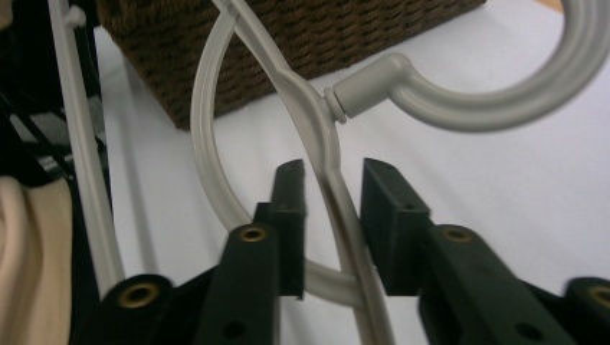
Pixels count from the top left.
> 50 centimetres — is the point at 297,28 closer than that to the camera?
Yes.
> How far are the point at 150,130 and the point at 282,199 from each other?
About 29.3 centimetres.
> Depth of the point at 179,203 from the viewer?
It's about 27.4 centimetres away.
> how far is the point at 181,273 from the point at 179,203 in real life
The distance is about 6.4 centimetres.
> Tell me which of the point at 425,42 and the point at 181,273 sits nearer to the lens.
Pretty sure it's the point at 181,273.
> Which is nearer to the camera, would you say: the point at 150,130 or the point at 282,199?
The point at 282,199.
